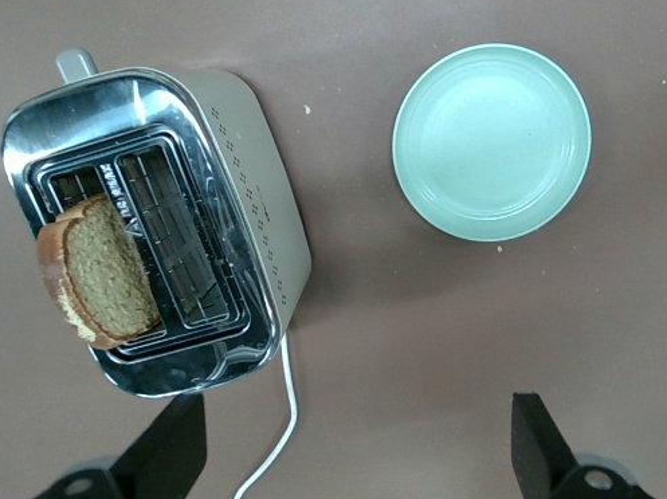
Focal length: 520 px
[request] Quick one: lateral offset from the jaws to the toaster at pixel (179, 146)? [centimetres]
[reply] left: 14.0 cm
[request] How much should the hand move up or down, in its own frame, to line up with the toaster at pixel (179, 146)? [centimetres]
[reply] up: 8.7 cm
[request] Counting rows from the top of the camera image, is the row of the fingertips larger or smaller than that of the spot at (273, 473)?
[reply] smaller
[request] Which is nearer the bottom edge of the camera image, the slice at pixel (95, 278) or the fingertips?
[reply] the fingertips
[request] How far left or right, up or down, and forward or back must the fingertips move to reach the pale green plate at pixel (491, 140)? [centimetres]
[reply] right: 11.1 cm, up: 9.8 cm, forward: 38.3 cm
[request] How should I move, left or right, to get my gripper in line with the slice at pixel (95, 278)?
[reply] left
